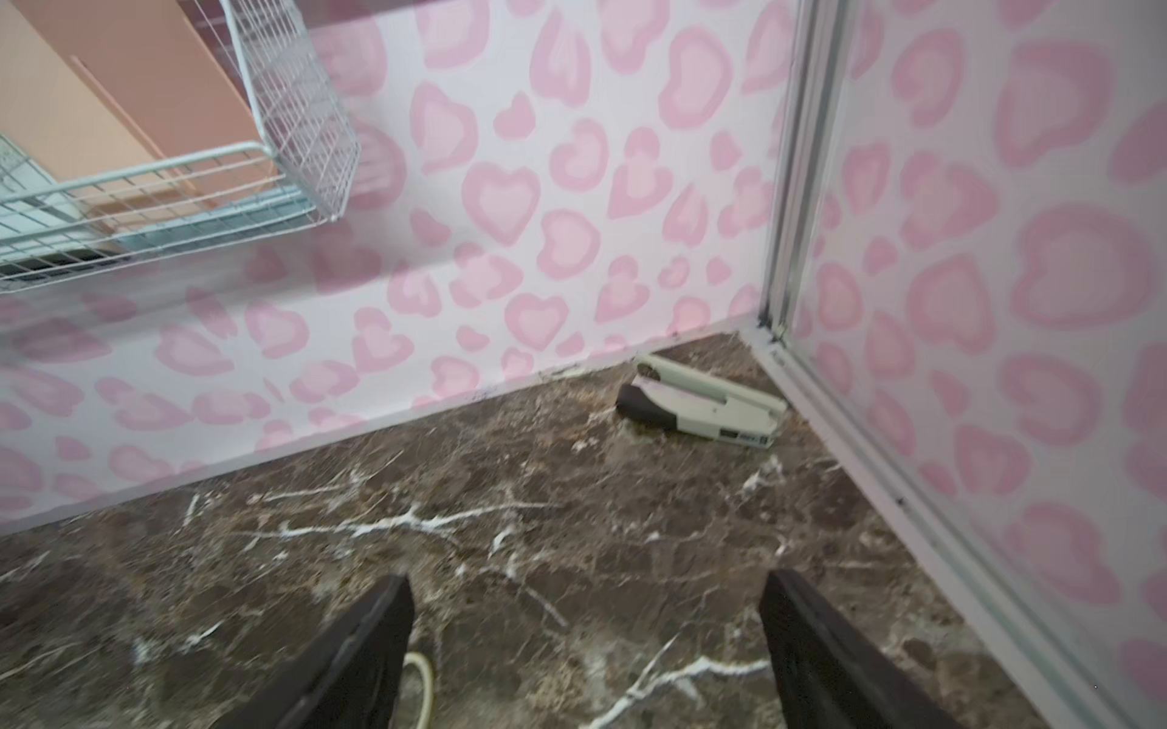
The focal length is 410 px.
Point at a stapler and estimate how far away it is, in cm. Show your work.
Location: (701, 409)
Edge pixels: (626, 382), (778, 434)
Apparent span = sqrt((778 - 626)^2 + (434 - 382)^2) = 161 px
Physical span ≈ 14.3 cm
Distance = focal length * physical span / apparent span = 410 * 14.3 / 161 = 36.4 cm
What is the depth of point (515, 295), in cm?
45.4
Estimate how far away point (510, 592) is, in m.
0.32
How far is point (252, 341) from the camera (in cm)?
42.6
